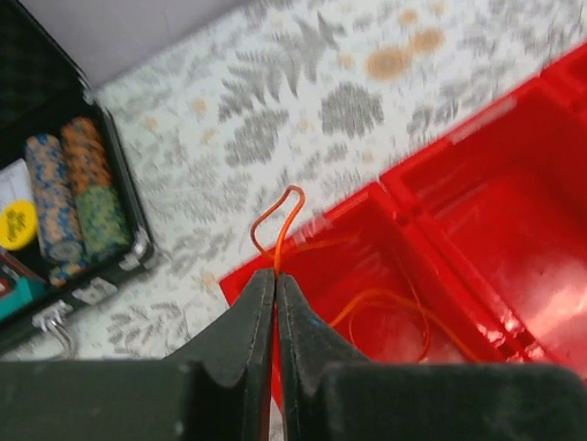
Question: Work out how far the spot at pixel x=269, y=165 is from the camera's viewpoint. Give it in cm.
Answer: 41.2

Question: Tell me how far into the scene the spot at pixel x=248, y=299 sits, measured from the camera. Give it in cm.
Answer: 11.3

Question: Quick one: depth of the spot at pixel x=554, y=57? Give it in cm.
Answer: 37.6

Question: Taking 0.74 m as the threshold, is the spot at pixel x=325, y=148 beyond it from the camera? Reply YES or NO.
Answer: NO

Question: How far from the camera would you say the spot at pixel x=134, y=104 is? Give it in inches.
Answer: 19.8

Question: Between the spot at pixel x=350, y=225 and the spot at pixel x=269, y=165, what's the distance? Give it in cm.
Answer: 14.9

